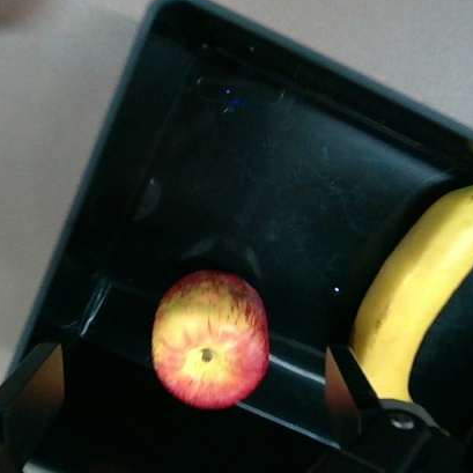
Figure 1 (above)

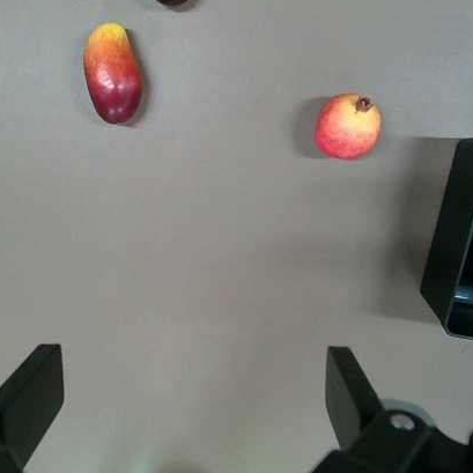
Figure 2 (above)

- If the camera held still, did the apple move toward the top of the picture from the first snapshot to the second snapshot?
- Yes.
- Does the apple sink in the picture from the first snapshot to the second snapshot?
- No.
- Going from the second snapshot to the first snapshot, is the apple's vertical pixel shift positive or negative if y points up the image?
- Negative.
